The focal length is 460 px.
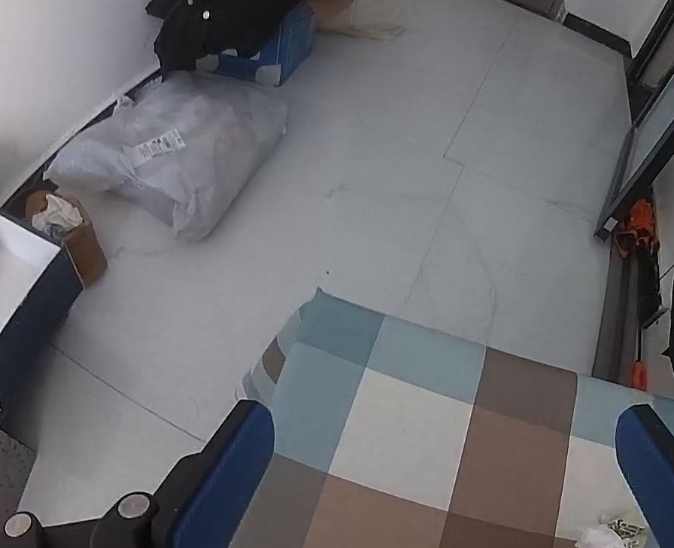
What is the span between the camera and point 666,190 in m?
0.90

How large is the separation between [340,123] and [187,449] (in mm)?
790

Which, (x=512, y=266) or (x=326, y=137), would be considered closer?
(x=512, y=266)

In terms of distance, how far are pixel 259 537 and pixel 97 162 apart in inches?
29.41

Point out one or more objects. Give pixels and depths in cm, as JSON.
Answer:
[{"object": "floor", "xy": [442, 112], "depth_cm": 116.0}]

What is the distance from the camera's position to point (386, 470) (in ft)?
0.73

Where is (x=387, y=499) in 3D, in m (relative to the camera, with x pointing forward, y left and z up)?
(0.213, -0.021, -0.113)

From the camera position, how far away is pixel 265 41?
2.892 feet

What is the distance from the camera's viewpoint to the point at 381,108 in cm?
113.4

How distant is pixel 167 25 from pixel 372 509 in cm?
84.3

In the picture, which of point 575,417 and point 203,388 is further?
point 203,388

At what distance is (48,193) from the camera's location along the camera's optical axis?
0.68m

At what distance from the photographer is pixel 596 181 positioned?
1078 millimetres

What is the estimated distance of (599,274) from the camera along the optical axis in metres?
0.88

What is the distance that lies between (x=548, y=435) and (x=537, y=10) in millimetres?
2269

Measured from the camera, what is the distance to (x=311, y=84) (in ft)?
3.81

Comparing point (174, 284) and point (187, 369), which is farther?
point (174, 284)

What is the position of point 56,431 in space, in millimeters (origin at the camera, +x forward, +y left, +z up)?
(600, 455, -232)
